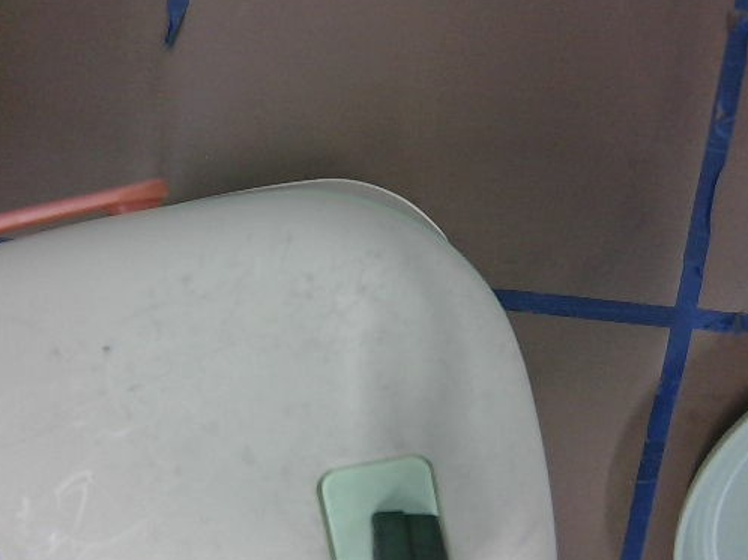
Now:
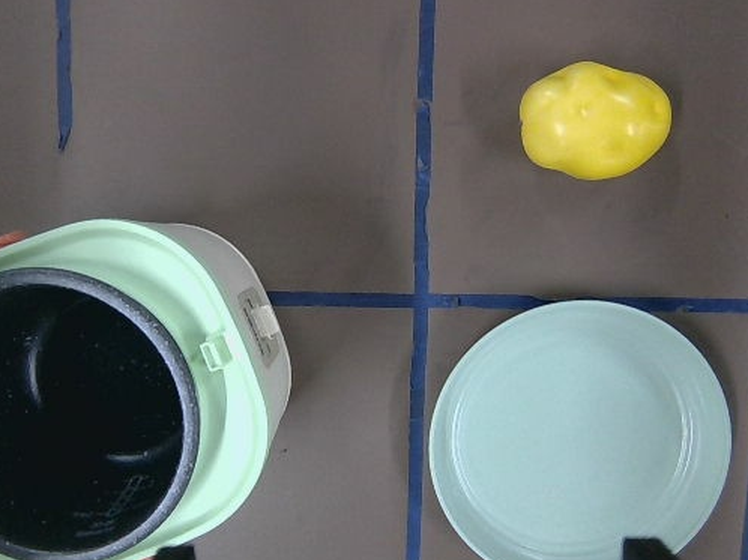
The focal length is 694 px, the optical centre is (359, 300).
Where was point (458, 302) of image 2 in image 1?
[740, 325]
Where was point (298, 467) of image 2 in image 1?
hidden
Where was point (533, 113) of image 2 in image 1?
out of view
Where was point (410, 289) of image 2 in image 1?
[670, 299]
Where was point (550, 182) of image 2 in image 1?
out of view
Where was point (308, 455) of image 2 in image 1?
hidden
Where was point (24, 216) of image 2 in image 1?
[106, 142]
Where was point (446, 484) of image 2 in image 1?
out of view
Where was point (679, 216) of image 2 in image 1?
out of view
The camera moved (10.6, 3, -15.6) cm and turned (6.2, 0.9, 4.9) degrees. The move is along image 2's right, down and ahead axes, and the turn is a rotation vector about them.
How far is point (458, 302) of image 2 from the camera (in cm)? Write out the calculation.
Same point in image 1: (740, 325)
Lens distortion: small
With the camera's turn undone = (740, 325) rotated by (-6.2, -0.9, -4.9) degrees = (733, 368)
Parallax in x = 733 - 458 = 275 px
Pixels from centre = 733 - 359 = 374 px
Depth = (focal length × move right - pixels from centre × move ahead) / parallax = (694 × 10.6 - 374 × (-15.6)) / 275 = (7356.4 - (-5834.4)) / 275 = 13190.8 / 275 = 48.0 cm
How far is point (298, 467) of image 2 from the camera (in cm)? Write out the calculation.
Same point in image 1: hidden, so can't triangulate
Estimated depth ≈ 49.9 cm
